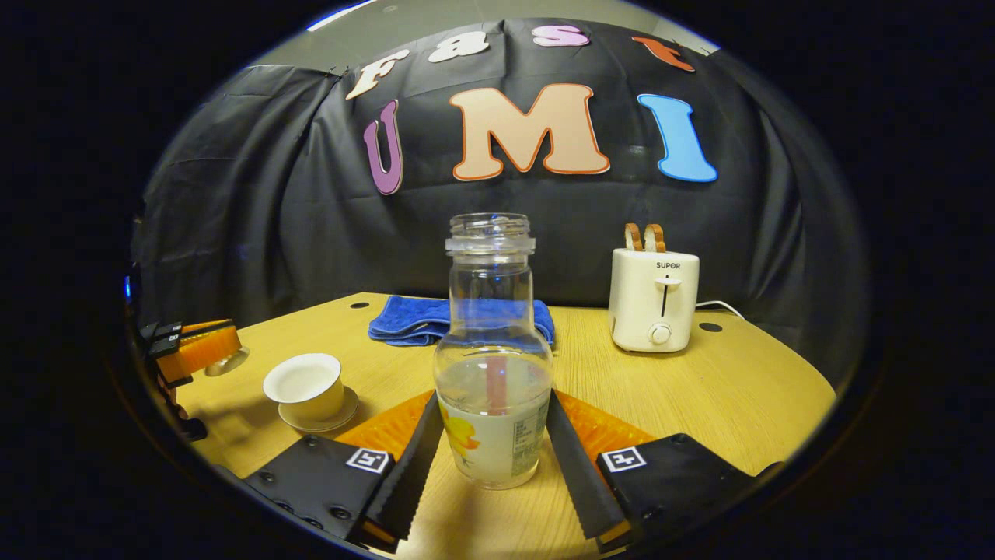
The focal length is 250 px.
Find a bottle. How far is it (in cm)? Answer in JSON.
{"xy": [492, 352], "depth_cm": 10.2}
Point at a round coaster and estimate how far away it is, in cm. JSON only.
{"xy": [350, 405], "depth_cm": 18.2}
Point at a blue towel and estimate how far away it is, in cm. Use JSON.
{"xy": [413, 321], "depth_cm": 39.4}
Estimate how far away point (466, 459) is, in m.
0.105
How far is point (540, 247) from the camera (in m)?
0.550
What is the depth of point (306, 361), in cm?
18.0
